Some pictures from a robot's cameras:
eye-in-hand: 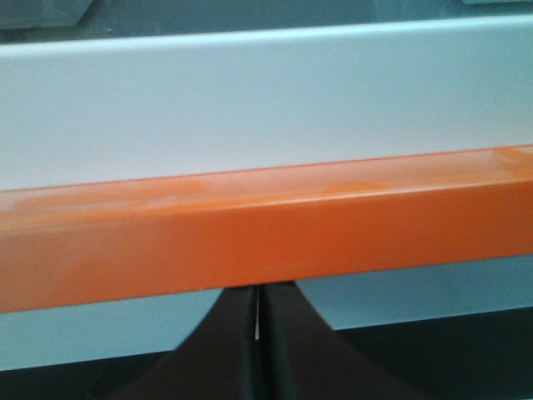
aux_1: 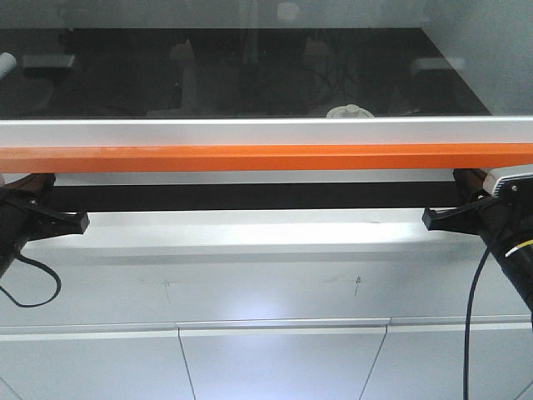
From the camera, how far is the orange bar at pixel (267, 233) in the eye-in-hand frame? It's about 3.9 inches away.
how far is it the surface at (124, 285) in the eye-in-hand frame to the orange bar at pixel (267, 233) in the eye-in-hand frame Best guess: 1.5 inches.
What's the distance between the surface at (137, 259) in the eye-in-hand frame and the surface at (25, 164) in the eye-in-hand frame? It's about 1.9 inches.
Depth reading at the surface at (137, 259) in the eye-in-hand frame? 3.9 inches.
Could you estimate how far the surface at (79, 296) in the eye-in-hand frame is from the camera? 4.0 inches or so.
